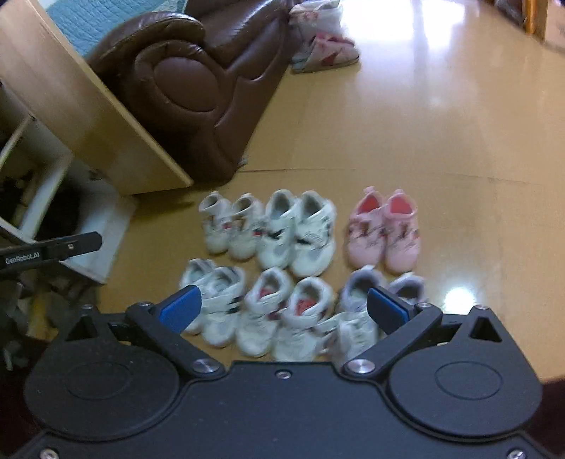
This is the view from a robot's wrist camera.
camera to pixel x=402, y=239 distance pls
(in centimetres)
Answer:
38.7
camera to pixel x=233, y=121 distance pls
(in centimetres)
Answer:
60.8
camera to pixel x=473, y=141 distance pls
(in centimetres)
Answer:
46.0
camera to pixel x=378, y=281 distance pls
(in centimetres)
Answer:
34.9
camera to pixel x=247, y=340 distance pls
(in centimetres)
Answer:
40.8
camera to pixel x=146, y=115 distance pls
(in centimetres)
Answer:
42.4
